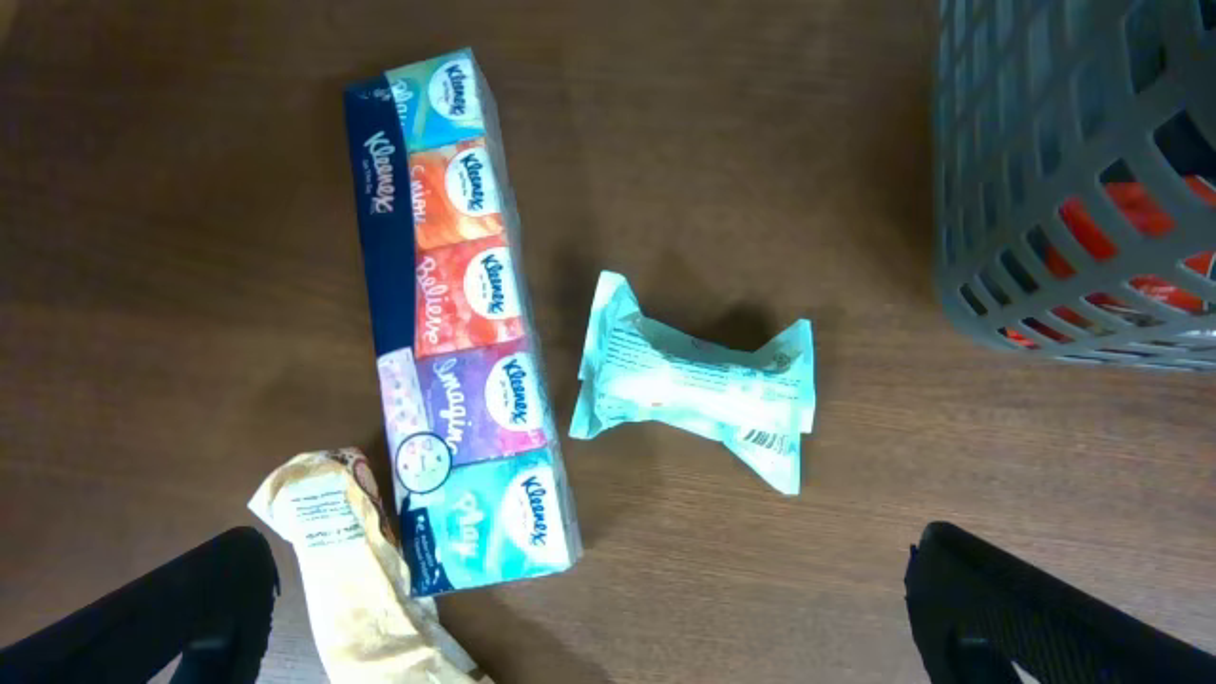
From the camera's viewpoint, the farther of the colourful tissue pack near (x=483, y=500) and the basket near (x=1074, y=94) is the colourful tissue pack.
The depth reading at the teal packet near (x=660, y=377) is 28.2 cm.
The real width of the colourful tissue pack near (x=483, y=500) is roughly 7.4 cm.
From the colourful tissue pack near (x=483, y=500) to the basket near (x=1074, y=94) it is 25.4 cm.
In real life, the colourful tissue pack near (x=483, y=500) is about 26.2 cm long.
